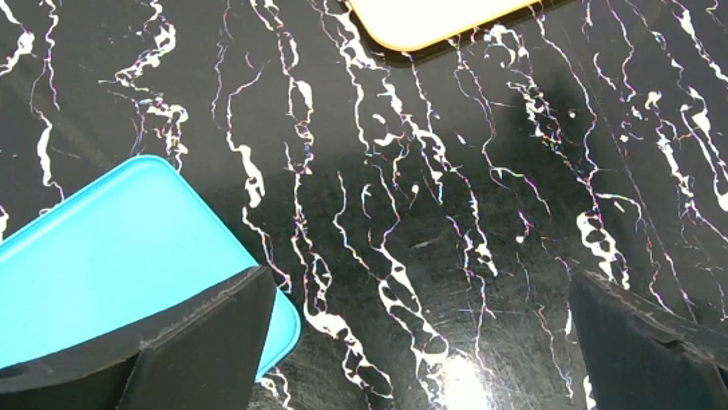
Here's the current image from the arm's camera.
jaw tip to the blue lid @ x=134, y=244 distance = 29.9 centimetres.
